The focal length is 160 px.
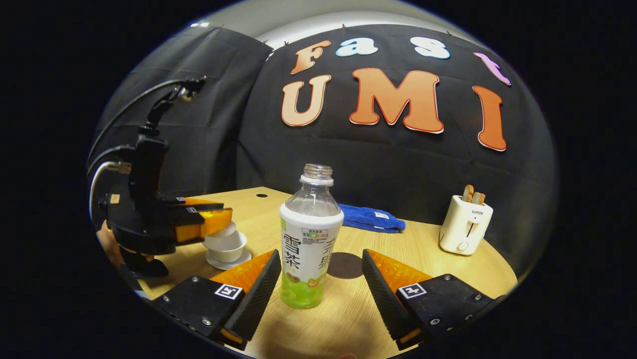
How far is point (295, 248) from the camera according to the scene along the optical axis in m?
0.116

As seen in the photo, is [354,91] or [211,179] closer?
[354,91]

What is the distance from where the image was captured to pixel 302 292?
0.134 m

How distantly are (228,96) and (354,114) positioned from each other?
859mm

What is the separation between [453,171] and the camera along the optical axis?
380mm

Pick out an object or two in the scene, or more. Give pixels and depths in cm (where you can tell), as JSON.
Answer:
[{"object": "white toaster", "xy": [465, 226]}, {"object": "folded blue towel", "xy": [372, 218], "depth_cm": 47.1}, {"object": "white teacup", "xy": [227, 246], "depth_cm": 20.6}]

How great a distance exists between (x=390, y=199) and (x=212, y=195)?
72.4 cm

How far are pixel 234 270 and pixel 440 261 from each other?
400 millimetres

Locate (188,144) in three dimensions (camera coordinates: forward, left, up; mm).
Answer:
(712, 809, 275)

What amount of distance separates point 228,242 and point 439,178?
0.584 meters

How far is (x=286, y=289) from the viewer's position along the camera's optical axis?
0.460ft

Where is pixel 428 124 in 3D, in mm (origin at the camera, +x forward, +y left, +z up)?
(400, -354, 219)

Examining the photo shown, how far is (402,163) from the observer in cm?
47.6

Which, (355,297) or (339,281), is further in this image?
(339,281)

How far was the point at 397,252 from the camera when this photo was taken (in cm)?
31.2

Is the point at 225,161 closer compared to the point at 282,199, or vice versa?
the point at 282,199

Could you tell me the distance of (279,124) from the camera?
74.2cm

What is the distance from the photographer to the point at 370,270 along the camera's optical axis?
0.111 metres
